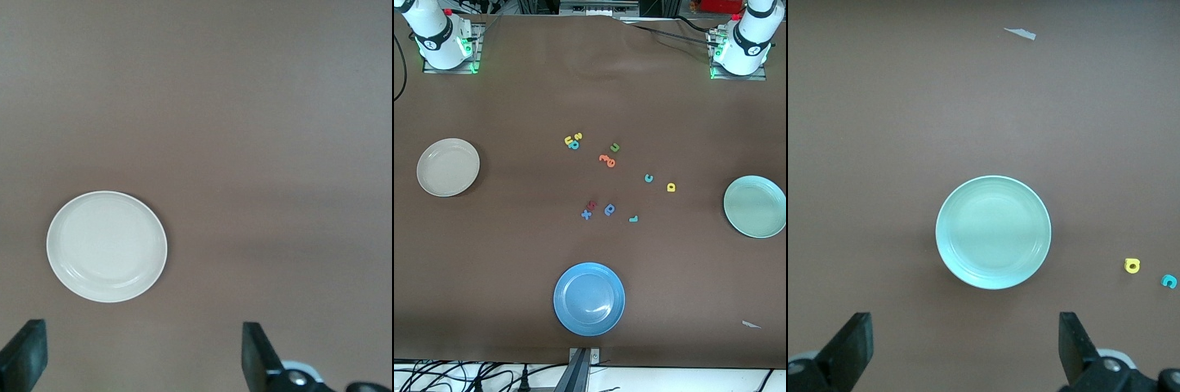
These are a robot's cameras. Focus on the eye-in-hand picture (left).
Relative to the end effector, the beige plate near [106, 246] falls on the left.
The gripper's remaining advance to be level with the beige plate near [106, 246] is 0.41m.
